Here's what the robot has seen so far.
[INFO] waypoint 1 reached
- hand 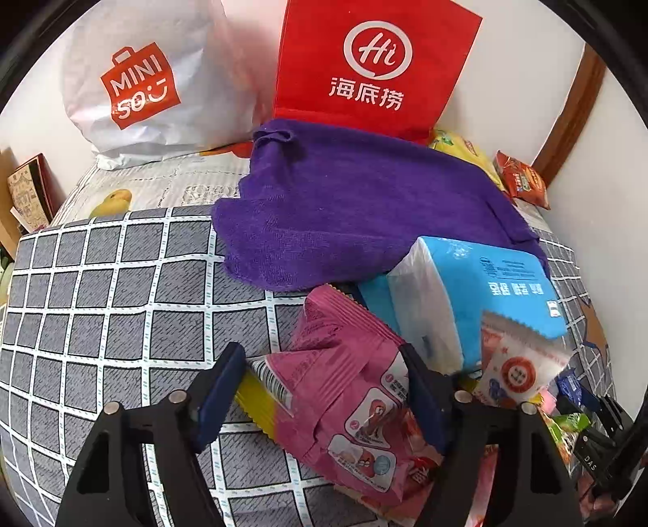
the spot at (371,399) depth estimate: 8.1 centimetres
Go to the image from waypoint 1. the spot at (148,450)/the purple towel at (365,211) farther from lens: the purple towel at (365,211)
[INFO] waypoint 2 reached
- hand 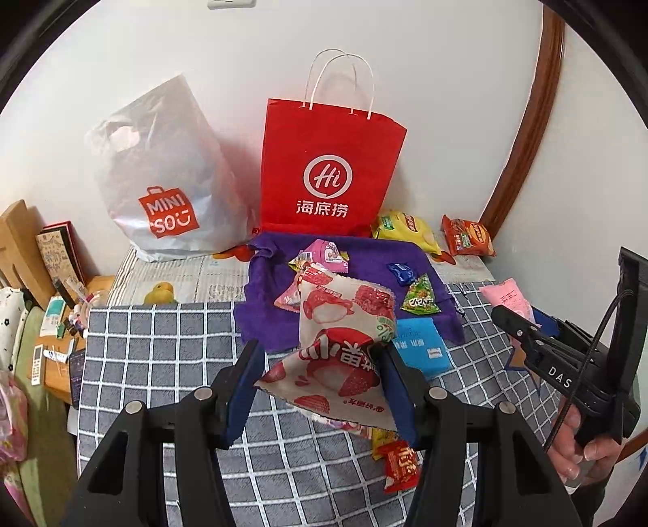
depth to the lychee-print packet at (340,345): 9.0 centimetres
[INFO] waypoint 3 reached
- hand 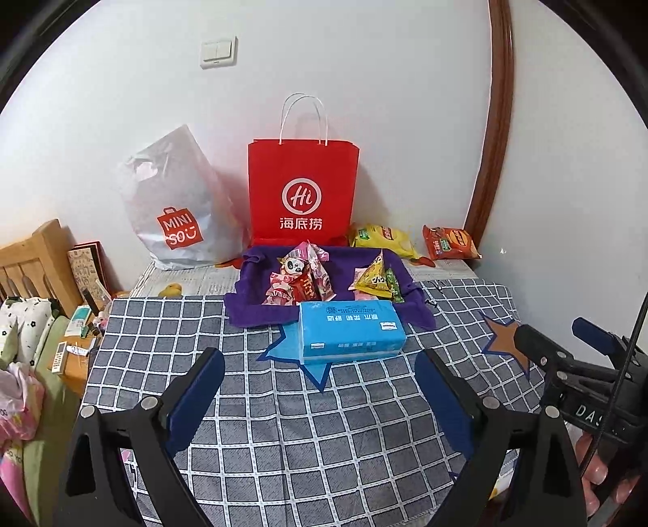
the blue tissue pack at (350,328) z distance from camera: 35.2 centimetres
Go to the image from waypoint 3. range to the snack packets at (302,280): 43.0 centimetres
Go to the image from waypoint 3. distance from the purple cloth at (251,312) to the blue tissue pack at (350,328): 16.2 centimetres
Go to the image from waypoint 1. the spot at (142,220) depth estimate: 16.7 centimetres
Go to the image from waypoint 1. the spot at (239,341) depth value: 14.5 centimetres
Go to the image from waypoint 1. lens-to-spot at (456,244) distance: 14.4 centimetres
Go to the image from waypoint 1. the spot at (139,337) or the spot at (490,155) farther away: the spot at (490,155)
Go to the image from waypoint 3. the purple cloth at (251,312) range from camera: 39.4 centimetres
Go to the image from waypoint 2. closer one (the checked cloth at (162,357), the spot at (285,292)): the checked cloth at (162,357)
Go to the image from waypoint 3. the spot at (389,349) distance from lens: 36.2 centimetres
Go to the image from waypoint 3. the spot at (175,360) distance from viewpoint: 33.6 centimetres
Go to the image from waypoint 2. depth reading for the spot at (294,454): 24.1 centimetres
